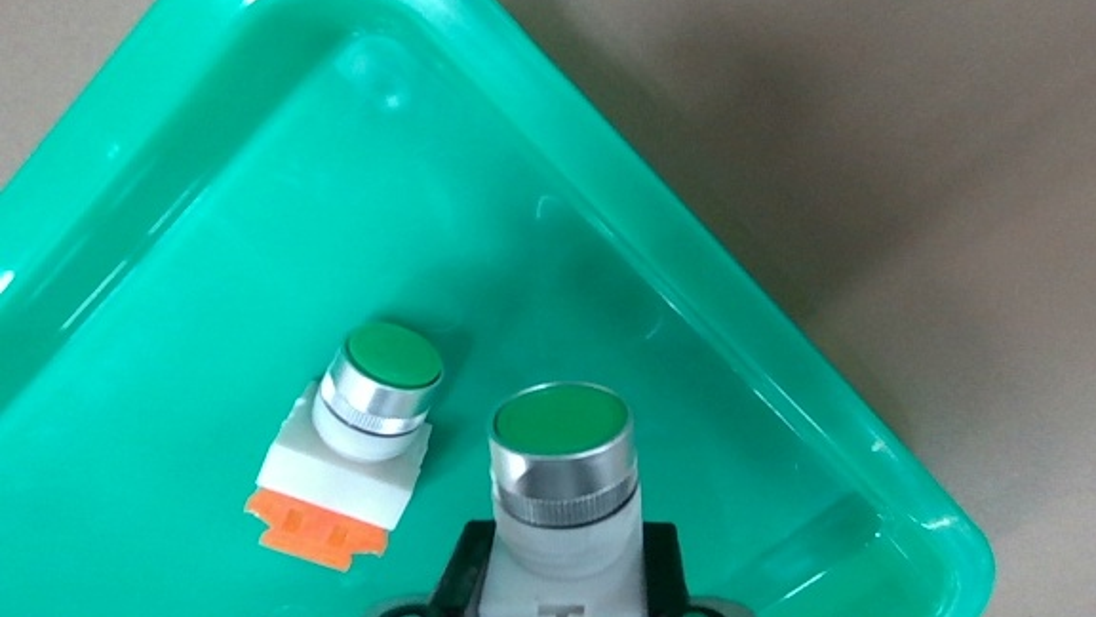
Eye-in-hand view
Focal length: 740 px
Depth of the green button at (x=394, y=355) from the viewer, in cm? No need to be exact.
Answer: 19 cm.
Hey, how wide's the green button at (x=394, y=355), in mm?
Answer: 24 mm.
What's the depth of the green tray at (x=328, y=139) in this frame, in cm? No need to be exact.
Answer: 18 cm.
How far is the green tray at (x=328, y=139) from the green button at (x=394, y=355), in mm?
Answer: 56 mm.
